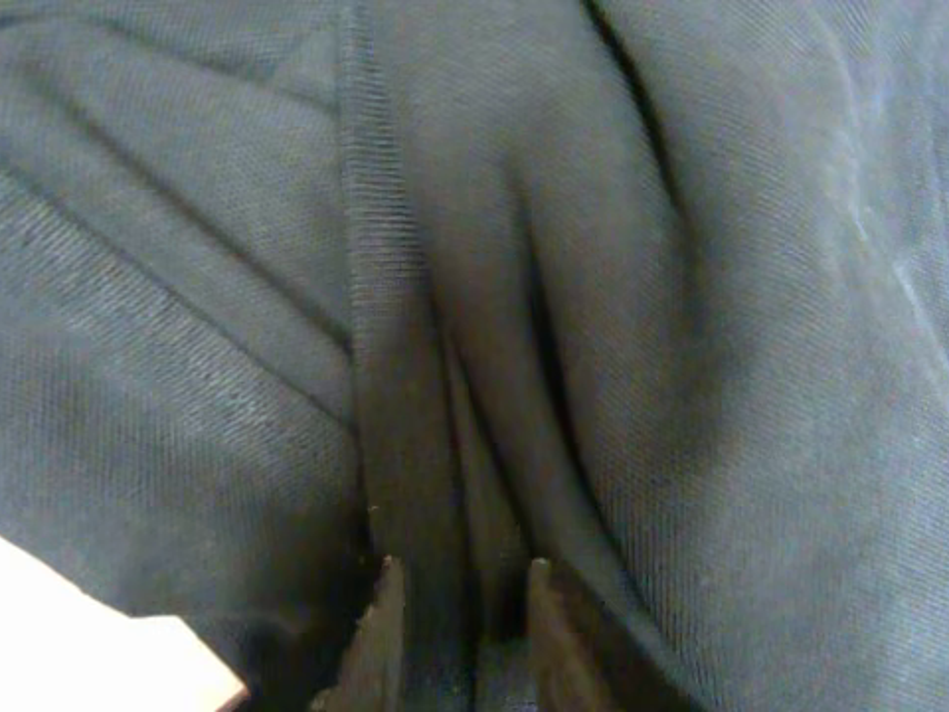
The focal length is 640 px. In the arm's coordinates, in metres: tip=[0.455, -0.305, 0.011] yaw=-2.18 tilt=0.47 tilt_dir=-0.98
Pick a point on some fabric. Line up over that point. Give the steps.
Fabric: pixel (598, 279)
Where the gripper would land: (453, 572)
Offset right in the image ≈ 0.021 m
Offset up in the image ≈ 0.047 m
Image right, in the arm's axes = (cos(yaw), sin(yaw)) = (cos(-2.18), sin(-2.18)) = (-0.572, -0.820)
Image up, in the arm's axes = (-sin(yaw), cos(yaw)) = (0.820, -0.572)
Move = offset right * image right + offset up * image up = 0.021 * (-0.572, -0.820) + 0.047 * (0.820, -0.572) = (0.027, -0.044) m
Goal = tip + move = (0.455, -0.305) + (0.027, -0.044) = (0.482, -0.349) m
Length of the move = sqrt(0.027^2 + (-0.044)^2) = 0.052 m
Lined up already (within 0.02 m)? 0.052 >= 0.02, so no
